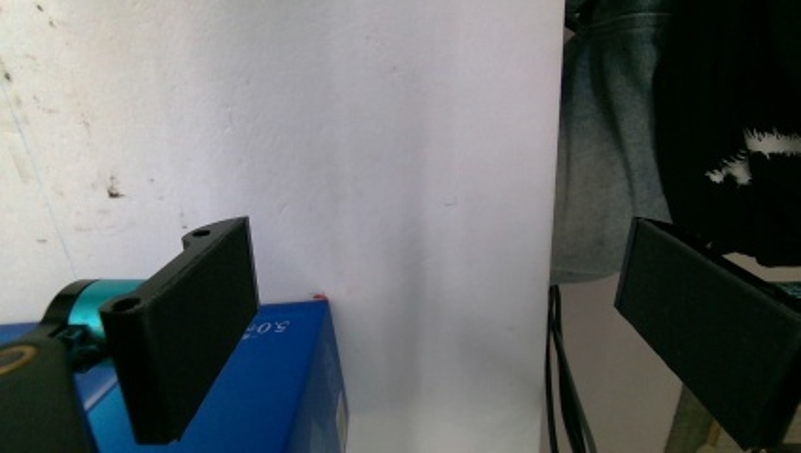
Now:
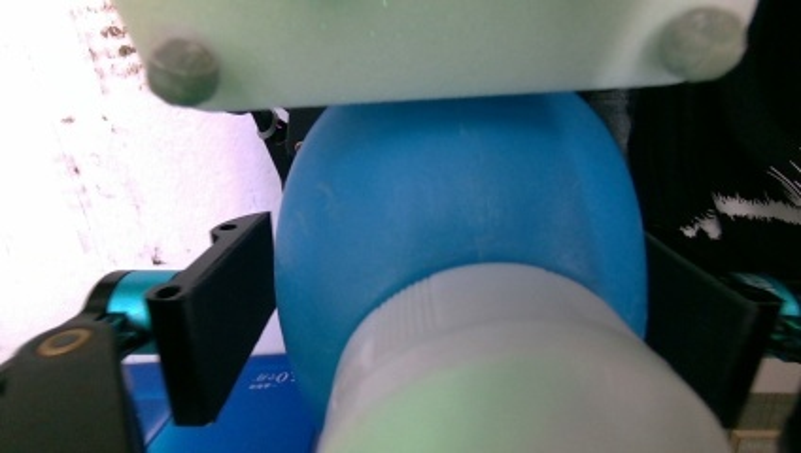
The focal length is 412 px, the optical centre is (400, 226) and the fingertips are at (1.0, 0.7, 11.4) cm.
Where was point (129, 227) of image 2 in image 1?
[77, 150]
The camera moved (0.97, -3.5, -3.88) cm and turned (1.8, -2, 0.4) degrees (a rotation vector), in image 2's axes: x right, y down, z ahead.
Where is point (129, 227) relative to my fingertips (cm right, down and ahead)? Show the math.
In image 1: (77, 150)
Lens distortion: small
With the camera's turn undone = (77, 150) rotated by (-1.8, 2, -0.4) degrees = (101, 167)
Disparity in y = 167 − 227 = -60 px
Pixels from centre = 167 − 226 = -59 px
Depth = (focal length × move down − pixels from centre × move ahead) ÷ disparity = (412 × (-3.5) − (-59) × (-3.88)) ÷ (-60) = (-1442 − 228.92) ÷ (-60) = -1670.92 ÷ (-60) = 27.8 cm
Right of the camera ≈ -18.5 cm
Down from the camera ≈ 0.0 cm
From the fingertips = (right, down, depth) − fingertips = (-18.5, 0.0, 27.8) − (1.0, 0.7, 11.4) = (-19.5, -0.7, 16.4) cm
Between the fingers? no
